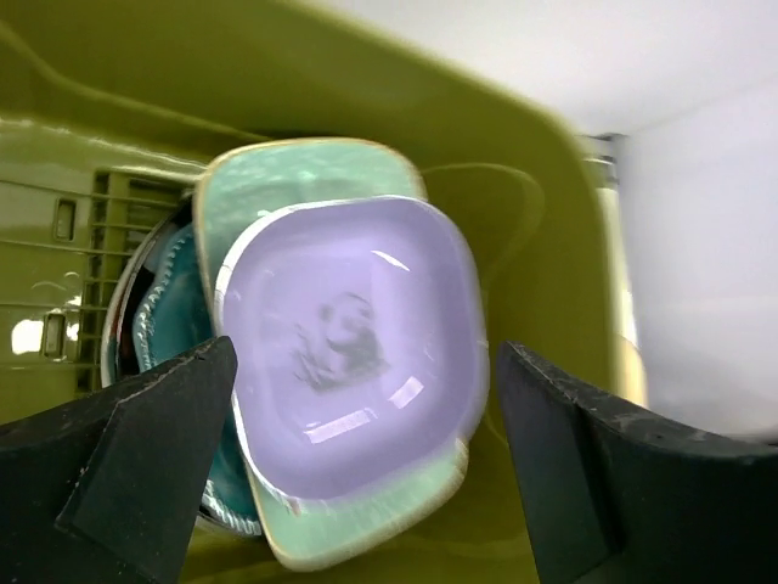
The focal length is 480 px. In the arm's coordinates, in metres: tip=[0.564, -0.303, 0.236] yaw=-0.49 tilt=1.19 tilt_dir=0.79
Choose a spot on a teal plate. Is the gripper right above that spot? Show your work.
Teal plate: at (172, 323)
Going straight down, the gripper lands at: (253, 366)
Offset right in the image: about -0.031 m
Offset up in the image: about 0.021 m
Image right, in the arm's axes = (cos(yaw), sin(yaw)) = (cos(-0.49), sin(-0.49)) = (0.882, -0.471)
Image up, in the arm's axes = (-sin(yaw), cos(yaw)) = (0.471, 0.882)
Move = offset right * image right + offset up * image up = -0.031 * (0.882, -0.471) + 0.021 * (0.471, 0.882) = (-0.017, 0.033) m
New position = tip + move = (0.564, -0.303) + (-0.017, 0.033) = (0.547, -0.270) m
Distance to move = sqrt((-0.017)^2 + 0.033^2) = 0.037 m
Lined up (within 0.02 m)? 0.037 >= 0.02, so no
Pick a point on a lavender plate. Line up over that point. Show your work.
Lavender plate: at (347, 303)
Going straight down, the gripper lands at: (253, 366)
Offset right in the image: about 0.051 m
Offset up in the image: about 0.036 m
Image right, in the arm's axes = (cos(yaw), sin(yaw)) = (cos(-0.49), sin(-0.49)) = (0.882, -0.471)
Image up, in the arm's axes = (-sin(yaw), cos(yaw)) = (0.471, 0.882)
Move = offset right * image right + offset up * image up = 0.051 * (0.882, -0.471) + 0.036 * (0.471, 0.882) = (0.062, 0.008) m
New position = tip + move = (0.564, -0.303) + (0.062, 0.008) = (0.626, -0.295) m
Distance to move = sqrt(0.062^2 + 0.008^2) = 0.063 m
Lined up before moving (within 0.02 m)? 0.063 >= 0.02, so no
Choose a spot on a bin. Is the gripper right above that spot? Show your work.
Bin: at (125, 91)
Going straight down, the gripper lands at: (253, 366)
Offset right in the image: about -0.064 m
Offset up in the image: about 0.136 m
Image right, in the arm's axes = (cos(yaw), sin(yaw)) = (cos(-0.49), sin(-0.49)) = (0.882, -0.471)
Image up, in the arm's axes = (-sin(yaw), cos(yaw)) = (0.471, 0.882)
Move = offset right * image right + offset up * image up = -0.064 * (0.882, -0.471) + 0.136 * (0.471, 0.882) = (0.008, 0.150) m
New position = tip + move = (0.564, -0.303) + (0.008, 0.150) = (0.572, -0.153) m
Distance to move = sqrt(0.008^2 + 0.150^2) = 0.150 m
Lined up (within 0.02 m)? 0.150 >= 0.02, so no
